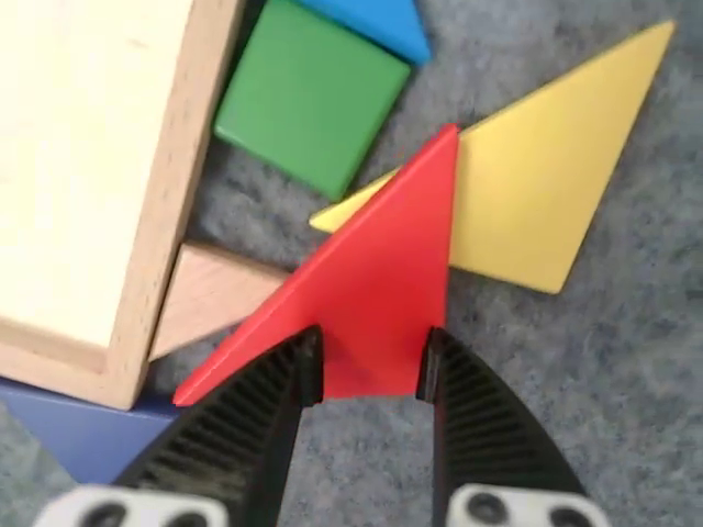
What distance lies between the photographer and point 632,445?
15.2cm

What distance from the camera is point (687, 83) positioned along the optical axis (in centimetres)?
12.3

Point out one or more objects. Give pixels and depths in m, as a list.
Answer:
- yellow triangle (538, 187): 0.126 m
- red triangle (379, 265): 0.124 m

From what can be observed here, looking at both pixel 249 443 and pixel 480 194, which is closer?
pixel 249 443

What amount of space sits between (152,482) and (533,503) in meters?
0.058

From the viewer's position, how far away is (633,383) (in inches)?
5.77

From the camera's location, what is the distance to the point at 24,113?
4.86 inches

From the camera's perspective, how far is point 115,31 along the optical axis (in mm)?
117

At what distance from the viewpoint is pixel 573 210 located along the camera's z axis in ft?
0.419

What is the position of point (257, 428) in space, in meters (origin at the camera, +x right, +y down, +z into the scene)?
(-0.016, 0.031, 0.090)

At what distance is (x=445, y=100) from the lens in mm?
125

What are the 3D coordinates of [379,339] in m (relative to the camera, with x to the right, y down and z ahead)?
(0.009, 0.022, 0.133)

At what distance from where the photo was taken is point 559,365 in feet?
0.476

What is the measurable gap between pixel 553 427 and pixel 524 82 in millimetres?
100

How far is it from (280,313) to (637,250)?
9.7cm

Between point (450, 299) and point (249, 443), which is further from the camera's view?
point (450, 299)

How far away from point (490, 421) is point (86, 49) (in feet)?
0.400
